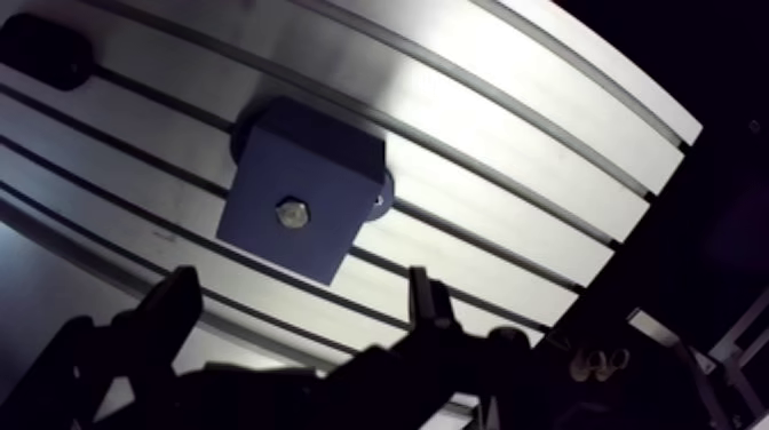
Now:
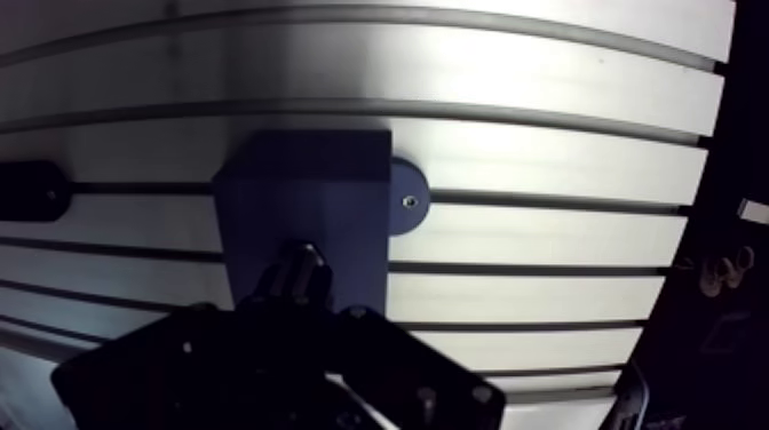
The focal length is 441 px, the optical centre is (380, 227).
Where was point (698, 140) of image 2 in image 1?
[610, 242]
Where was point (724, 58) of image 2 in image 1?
[656, 192]
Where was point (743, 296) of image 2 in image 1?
[605, 391]
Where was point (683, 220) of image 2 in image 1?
[575, 296]
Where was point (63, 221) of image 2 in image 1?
[71, 94]
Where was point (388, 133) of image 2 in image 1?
[383, 142]
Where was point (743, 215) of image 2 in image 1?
[631, 321]
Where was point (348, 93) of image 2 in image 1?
[367, 99]
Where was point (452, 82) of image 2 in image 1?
[446, 126]
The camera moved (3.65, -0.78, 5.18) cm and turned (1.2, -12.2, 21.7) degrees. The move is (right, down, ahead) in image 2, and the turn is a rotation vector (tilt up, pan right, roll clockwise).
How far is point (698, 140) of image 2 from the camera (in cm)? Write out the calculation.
In image 1: (610, 242)
Lens distortion: too large to triangulate
Depth ≈ 23.1 cm
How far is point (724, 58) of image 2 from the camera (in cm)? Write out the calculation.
In image 1: (656, 192)
Lens distortion: too large to triangulate
Depth ≈ 19.3 cm
